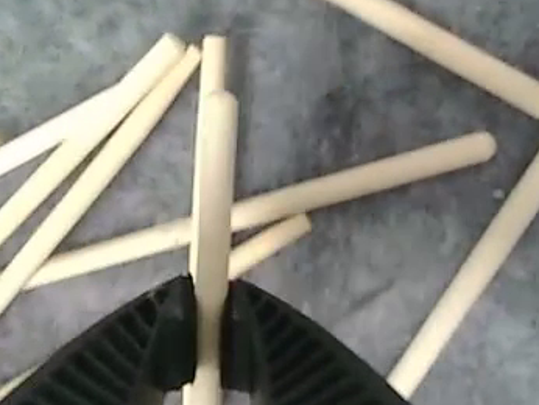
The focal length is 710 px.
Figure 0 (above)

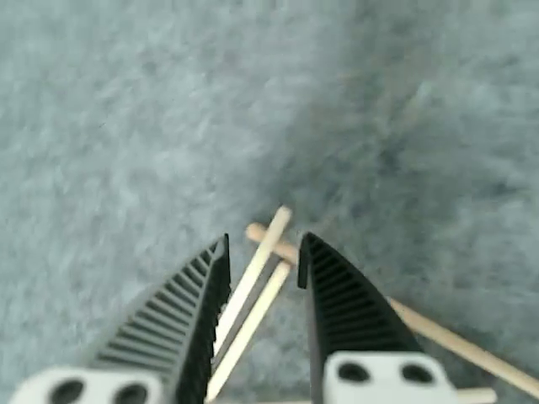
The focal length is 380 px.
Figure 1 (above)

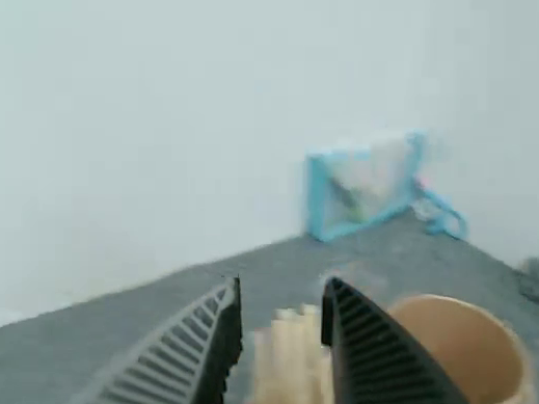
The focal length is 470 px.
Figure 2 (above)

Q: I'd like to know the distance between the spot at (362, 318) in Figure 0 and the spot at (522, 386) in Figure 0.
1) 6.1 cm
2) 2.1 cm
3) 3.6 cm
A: 3
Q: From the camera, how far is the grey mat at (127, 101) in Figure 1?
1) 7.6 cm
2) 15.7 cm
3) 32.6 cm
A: 2
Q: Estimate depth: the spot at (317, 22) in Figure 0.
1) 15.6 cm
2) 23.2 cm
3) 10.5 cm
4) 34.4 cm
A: 1
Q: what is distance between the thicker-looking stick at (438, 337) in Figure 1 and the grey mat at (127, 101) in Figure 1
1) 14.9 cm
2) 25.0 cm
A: 1
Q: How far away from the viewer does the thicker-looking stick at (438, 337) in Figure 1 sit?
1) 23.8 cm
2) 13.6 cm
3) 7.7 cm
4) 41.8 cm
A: 2
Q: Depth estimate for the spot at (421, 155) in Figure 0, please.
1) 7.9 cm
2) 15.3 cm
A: 2
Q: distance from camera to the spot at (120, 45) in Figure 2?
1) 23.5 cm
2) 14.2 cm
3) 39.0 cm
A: 3
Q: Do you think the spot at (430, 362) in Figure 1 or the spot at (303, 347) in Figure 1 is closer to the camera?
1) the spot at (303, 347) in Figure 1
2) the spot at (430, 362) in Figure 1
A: 2
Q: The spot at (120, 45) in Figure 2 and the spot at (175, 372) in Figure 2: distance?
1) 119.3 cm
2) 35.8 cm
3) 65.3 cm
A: 2
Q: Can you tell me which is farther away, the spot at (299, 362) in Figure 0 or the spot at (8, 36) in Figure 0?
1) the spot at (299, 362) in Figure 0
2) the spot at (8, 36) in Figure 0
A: 2
